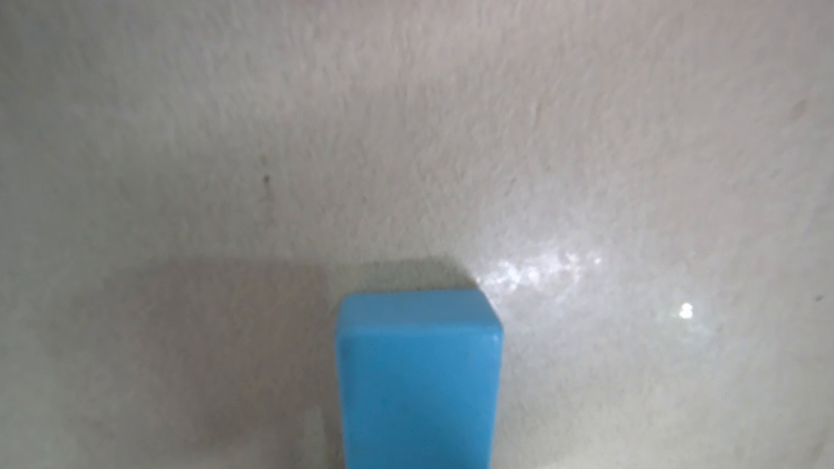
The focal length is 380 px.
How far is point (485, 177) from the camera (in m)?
0.070
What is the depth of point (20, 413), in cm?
7.9
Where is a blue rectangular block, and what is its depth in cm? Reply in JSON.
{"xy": [415, 342], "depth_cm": 6.7}
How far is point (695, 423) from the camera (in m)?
0.100
